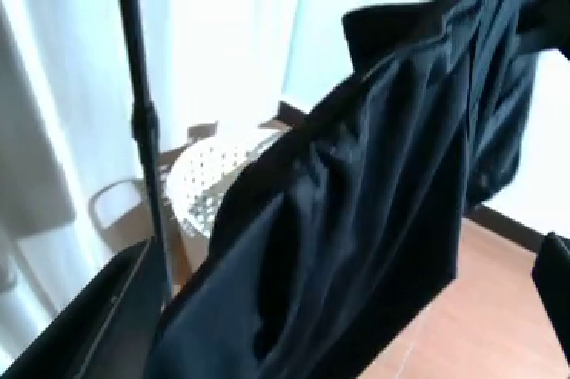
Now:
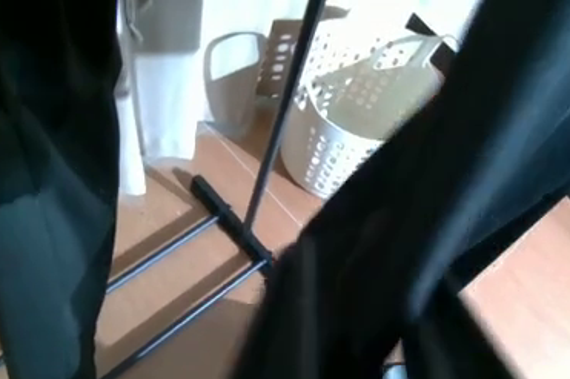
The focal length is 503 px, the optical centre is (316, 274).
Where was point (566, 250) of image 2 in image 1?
[485, 272]
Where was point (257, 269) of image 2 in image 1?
out of view
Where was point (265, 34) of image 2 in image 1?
[138, 177]
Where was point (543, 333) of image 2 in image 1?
[488, 358]
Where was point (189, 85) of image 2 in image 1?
[79, 246]
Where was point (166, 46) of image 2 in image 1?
[41, 226]
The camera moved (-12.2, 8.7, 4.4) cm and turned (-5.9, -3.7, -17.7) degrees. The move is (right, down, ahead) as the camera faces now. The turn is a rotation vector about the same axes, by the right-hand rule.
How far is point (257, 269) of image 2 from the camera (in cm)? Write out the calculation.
Match in image 1: out of view, so can't triangulate
Depth by eye ≈ 126.1 cm
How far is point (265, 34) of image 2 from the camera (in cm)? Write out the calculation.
Match in image 1: (138, 177)
Lens distortion: small
With the camera's turn undone = (138, 177) rotated by (5.9, 3.7, 17.7) degrees = (214, 79)
Parallax in x = 214 - 265 = -51 px
Pixels from centre = 214 - 316 = -102 px
Depth = (focal length × move right - pixels from centre × move ahead) / parallax = (503 × (-12.2) - (-102) × 4.4) / (-51) = (-6136.6 - (-448.8)) / (-51) = -5687.8 / (-51) = 111.5 cm
